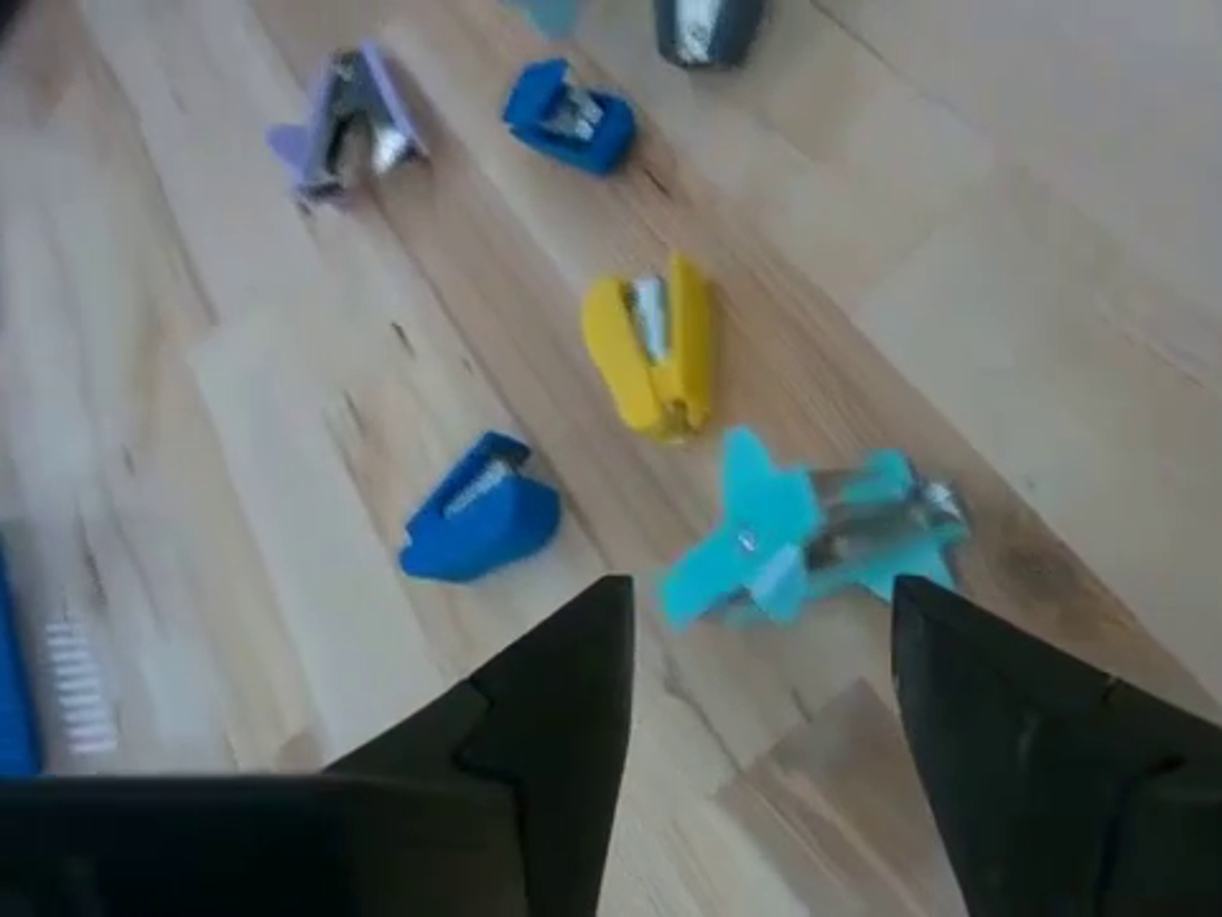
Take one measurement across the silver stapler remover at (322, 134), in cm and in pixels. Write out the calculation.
Physical size ≈ 4.0 cm
Edge pixels: (281, 157), (397, 94)
Size in pixels = √((397 − 281)² + (157 − 94)²) = 132 px
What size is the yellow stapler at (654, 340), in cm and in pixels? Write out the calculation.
Physical size ≈ 3.7 cm
Edge pixels: (634, 278), (685, 435)
Size in pixels = √((685 − 634)² + (435 − 278)²) = 165 px
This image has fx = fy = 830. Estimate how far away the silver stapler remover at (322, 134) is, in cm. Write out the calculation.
Distance from the camera = focal length × physical size ÷ size in pixels = 830 × 4.0 ÷ 132 = 25.2 cm
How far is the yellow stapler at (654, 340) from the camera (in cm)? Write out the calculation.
Distance from the camera = focal length × physical size ÷ size in pixels = 830 × 3.7 ÷ 165 = 18.6 cm
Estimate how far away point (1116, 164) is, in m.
0.151
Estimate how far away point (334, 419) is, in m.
0.249
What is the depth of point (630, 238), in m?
0.205
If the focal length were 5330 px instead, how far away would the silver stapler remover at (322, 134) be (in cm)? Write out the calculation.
Distance from the camera = focal length × physical size ÷ size in pixels = 5330 × 4.0 ÷ 132 = 161.5 cm
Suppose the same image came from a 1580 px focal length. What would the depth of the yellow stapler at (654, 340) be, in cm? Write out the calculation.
Distance from the camera = focal length × physical size ÷ size in pixels = 1580 × 3.7 ÷ 165 = 35.4 cm
